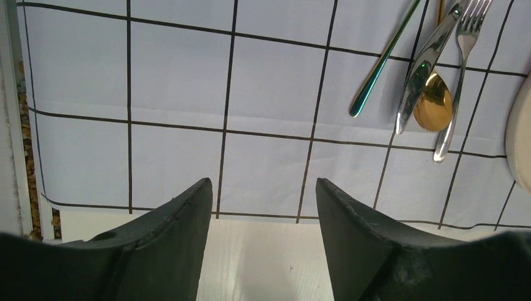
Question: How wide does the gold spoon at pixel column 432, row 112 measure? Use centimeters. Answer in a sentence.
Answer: To fit around the gold spoon at pixel column 432, row 112, the fingers should spread 3.2 centimeters.

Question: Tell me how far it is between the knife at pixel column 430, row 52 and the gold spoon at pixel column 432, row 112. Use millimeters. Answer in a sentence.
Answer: The estimated distance from the gold spoon at pixel column 432, row 112 to the knife at pixel column 430, row 52 is 53 millimeters.

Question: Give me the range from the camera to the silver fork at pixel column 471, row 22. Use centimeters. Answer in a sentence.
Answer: Seen from the camera, the silver fork at pixel column 471, row 22 lies at a depth of 24.2 centimeters.

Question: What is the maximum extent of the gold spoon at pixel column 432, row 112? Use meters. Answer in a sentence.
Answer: The true length of the gold spoon at pixel column 432, row 112, not its pixel size, is 0.045 meters.

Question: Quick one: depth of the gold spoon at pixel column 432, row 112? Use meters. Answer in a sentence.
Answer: The gold spoon at pixel column 432, row 112 appears at a camera distance of 0.245 meters.

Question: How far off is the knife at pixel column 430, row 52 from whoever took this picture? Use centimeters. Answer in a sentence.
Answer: From the viewpoint of this photo, the knife at pixel column 430, row 52 is 24.0 centimeters away.

